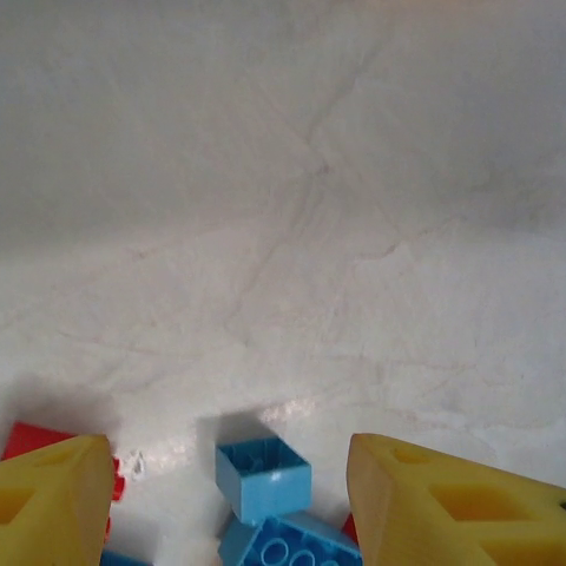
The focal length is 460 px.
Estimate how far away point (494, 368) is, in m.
0.266
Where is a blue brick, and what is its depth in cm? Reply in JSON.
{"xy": [262, 474], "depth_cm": 18.6}
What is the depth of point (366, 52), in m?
0.222
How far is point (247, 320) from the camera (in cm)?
21.2
